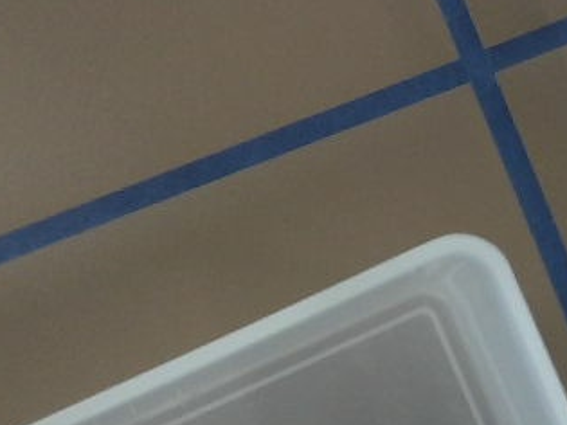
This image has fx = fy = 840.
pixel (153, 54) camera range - 33 centimeters.
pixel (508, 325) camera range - 21 centimeters.
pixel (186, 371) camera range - 22 centimeters.
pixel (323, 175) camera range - 32 centimeters.
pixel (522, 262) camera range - 31 centimeters.
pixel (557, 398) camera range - 21 centimeters.
